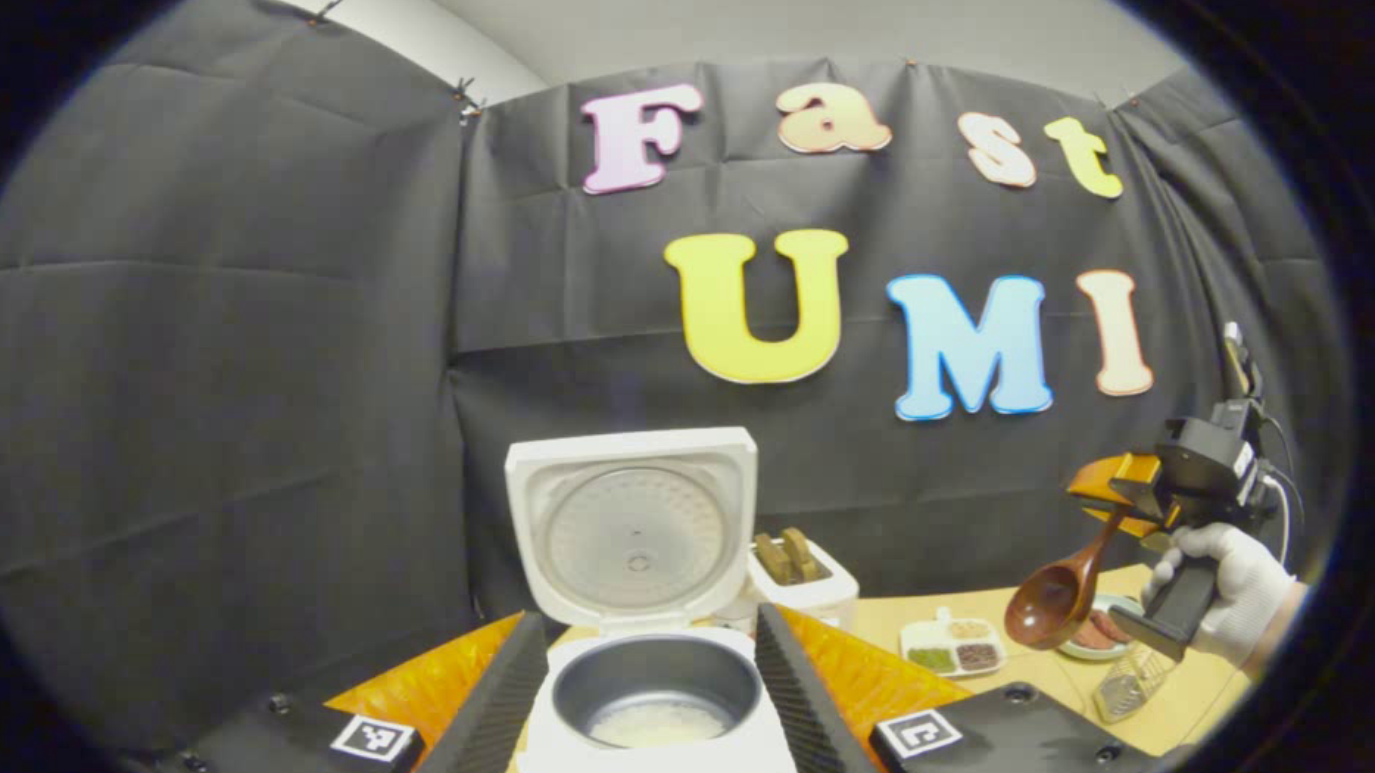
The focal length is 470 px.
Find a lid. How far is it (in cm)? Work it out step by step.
Location: (629, 499)
Endpoints: (517, 541), (752, 520)
Size in the image = √((752 − 517)² + (541 − 520)²) = 236 px
Real size ≈ 26.0 cm
Distance from the camera = focal length × real size / size in the image = 470 × 26.0 / 236 = 51.8 cm
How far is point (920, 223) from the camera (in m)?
0.792
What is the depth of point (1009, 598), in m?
0.623
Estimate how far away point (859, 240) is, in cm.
83.6
